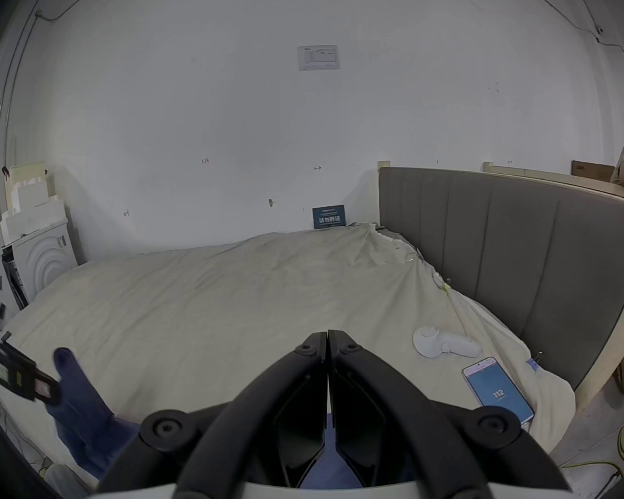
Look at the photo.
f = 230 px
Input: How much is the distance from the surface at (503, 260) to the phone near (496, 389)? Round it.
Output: 25 centimetres.
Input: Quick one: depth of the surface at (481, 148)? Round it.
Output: 116 centimetres.
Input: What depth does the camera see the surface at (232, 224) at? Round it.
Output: 124 centimetres.
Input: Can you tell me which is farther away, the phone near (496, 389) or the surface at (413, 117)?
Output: The surface at (413, 117).
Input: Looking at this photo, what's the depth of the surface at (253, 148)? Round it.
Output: 111 centimetres.
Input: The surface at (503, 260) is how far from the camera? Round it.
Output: 34 centimetres.
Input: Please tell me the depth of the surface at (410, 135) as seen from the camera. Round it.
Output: 113 centimetres.
